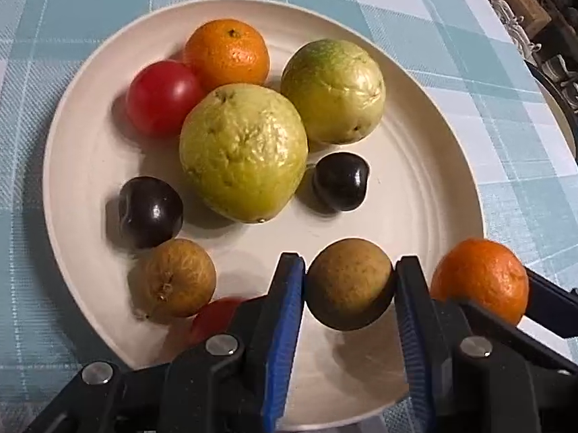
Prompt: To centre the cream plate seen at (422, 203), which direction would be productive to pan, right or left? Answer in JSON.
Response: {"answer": "right"}

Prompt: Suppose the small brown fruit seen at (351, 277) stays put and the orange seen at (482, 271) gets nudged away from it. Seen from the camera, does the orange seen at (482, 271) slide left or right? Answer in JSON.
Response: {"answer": "right"}

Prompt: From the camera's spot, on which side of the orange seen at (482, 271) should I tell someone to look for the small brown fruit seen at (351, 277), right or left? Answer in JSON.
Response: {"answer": "left"}

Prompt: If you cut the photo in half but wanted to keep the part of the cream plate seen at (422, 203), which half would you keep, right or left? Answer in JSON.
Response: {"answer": "right"}

